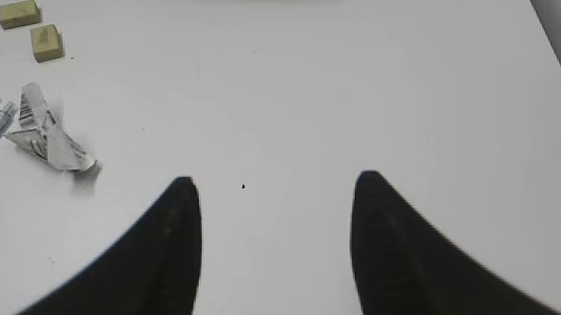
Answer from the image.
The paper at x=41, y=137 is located 12.2 inches from the end effector's fingertips.
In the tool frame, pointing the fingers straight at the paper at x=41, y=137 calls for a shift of 6.6 inches left and 4.1 inches down.
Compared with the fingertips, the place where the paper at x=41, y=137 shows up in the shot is higher.
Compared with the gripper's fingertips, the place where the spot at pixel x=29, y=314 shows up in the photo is lower.
